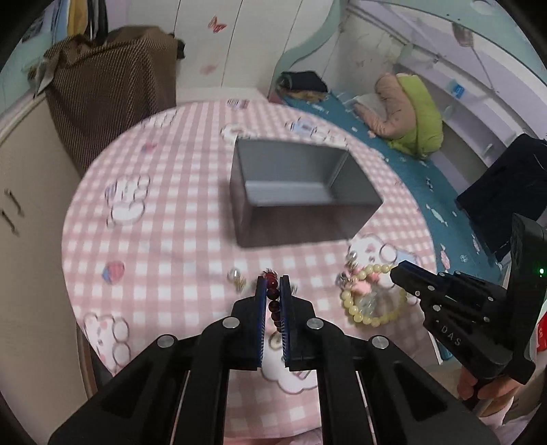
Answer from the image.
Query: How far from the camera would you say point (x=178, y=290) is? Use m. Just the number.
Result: 0.169
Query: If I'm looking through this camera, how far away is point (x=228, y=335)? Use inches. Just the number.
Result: 2.9
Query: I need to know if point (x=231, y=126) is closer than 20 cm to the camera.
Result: nope
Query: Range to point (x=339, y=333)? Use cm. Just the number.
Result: 7.2
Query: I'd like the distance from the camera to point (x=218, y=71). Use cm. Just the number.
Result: 116.3
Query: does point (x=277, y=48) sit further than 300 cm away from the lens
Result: nope
